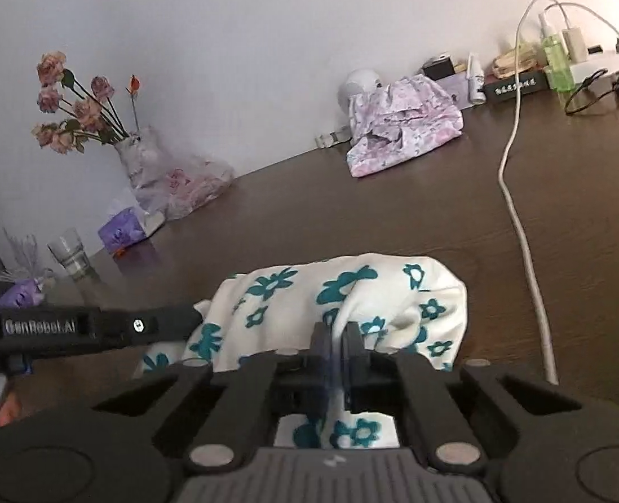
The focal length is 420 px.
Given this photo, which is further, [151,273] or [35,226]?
[35,226]

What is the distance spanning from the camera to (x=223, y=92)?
958mm

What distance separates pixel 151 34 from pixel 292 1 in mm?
421

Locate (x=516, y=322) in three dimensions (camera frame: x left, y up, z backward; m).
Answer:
(-0.111, -0.039, -0.206)

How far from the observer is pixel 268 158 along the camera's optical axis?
3.305ft

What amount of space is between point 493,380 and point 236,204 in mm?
744

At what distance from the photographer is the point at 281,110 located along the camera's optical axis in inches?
36.40

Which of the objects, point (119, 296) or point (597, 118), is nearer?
point (597, 118)

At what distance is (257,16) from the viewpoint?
81.7 cm

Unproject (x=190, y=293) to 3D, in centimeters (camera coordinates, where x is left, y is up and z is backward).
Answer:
(13.7, -4.9, -47.2)

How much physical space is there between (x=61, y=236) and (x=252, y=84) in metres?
0.588

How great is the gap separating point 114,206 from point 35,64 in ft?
2.828

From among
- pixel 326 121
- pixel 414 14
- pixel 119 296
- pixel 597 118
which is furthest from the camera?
pixel 326 121

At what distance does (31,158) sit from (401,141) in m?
1.724

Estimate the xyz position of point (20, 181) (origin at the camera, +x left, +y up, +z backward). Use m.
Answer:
(1.440, 0.322, -1.714)

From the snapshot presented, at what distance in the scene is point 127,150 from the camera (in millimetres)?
1081

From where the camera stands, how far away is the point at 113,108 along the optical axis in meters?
1.024

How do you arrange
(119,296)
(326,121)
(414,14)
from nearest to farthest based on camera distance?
(119,296), (414,14), (326,121)

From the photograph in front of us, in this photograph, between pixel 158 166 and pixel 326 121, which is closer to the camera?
pixel 326 121

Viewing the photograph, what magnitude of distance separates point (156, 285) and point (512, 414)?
22.08 inches

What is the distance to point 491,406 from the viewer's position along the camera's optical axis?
0.068m

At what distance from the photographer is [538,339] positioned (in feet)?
0.613

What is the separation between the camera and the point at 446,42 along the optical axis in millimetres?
694
